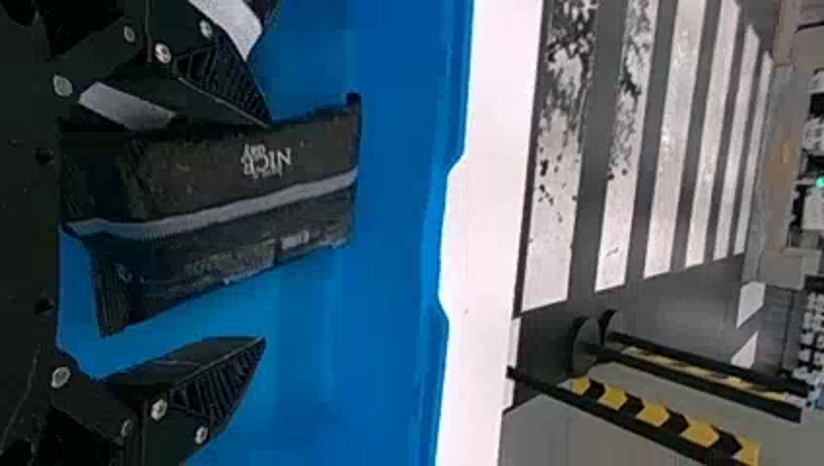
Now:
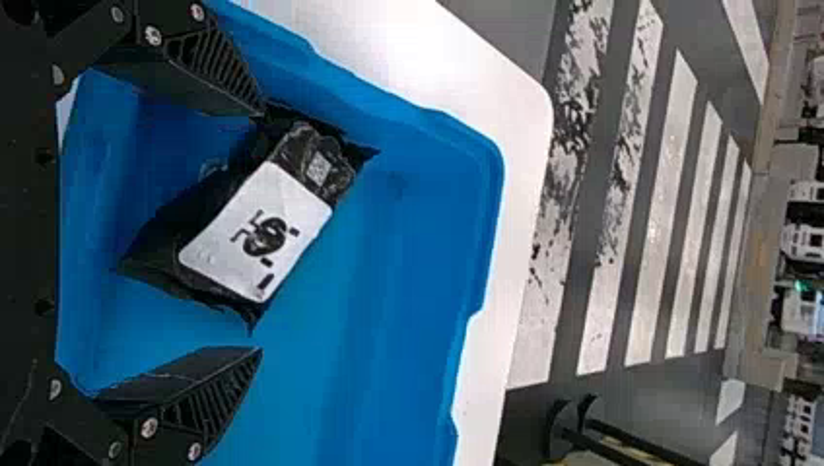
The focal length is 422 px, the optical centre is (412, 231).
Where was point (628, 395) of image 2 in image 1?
[648, 305]
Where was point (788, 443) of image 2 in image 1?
[807, 339]
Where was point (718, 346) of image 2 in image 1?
[737, 251]
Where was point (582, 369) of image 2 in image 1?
[600, 285]
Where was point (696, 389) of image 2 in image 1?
[716, 294]
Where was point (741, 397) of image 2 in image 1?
[761, 298]
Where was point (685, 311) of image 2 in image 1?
[703, 219]
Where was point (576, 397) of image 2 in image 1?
[596, 312]
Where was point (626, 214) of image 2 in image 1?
[638, 121]
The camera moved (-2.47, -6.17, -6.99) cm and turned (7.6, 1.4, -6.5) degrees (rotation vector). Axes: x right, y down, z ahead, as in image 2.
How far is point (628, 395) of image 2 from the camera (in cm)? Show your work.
In image 1: (648, 305)
Lens distortion: small
Corrected for the turn = (648, 305) rotated by (-7.6, -1.4, 6.5) degrees = (630, 390)
Disparity in y = 390 - 395 = -5 px, too small to triangulate
Depth by eye ≈ 295.3 cm
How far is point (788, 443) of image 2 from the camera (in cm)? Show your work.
In image 1: (807, 339)
Lens distortion: small
Corrected for the turn = (807, 339) rotated by (-7.6, -1.4, 6.5) degrees = (789, 444)
Disparity in x = 789 - 788 = 1 px, too small to triangulate
Depth by eye ≈ 761.2 cm
